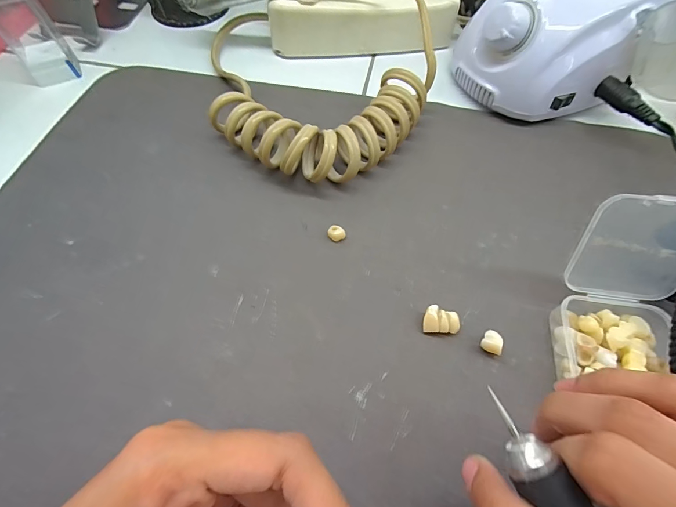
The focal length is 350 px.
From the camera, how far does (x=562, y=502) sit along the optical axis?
0.100 metres

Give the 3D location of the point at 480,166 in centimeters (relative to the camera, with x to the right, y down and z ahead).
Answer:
(10.3, -6.2, 25.0)

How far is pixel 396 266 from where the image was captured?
0.210 metres

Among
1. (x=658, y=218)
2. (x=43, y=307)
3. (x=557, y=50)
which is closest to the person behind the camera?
(x=658, y=218)

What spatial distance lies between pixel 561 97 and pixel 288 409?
0.282 meters

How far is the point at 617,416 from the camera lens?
103 millimetres

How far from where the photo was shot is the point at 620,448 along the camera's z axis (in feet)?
0.306

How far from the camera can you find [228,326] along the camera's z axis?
7.63 inches

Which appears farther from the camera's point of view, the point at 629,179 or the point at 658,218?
the point at 629,179

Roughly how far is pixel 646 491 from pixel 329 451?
0.118 m

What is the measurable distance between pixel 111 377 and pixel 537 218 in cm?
27.0

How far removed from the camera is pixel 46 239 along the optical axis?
215mm

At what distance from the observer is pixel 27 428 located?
0.169m

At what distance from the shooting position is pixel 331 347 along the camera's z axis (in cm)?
19.0

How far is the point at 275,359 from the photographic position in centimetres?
18.6

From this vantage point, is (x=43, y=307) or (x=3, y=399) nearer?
(x=3, y=399)

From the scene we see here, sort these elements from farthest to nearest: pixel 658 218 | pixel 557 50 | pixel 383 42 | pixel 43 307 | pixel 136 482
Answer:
1. pixel 383 42
2. pixel 557 50
3. pixel 43 307
4. pixel 658 218
5. pixel 136 482

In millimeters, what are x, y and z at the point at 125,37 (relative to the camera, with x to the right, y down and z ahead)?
(-203, -206, 332)

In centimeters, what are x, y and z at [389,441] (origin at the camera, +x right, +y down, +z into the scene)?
(2.4, 8.9, 16.5)

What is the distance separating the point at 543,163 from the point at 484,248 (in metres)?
0.090

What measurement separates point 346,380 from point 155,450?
0.098m

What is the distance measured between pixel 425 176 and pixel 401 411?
0.152 metres

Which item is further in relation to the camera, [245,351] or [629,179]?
[629,179]
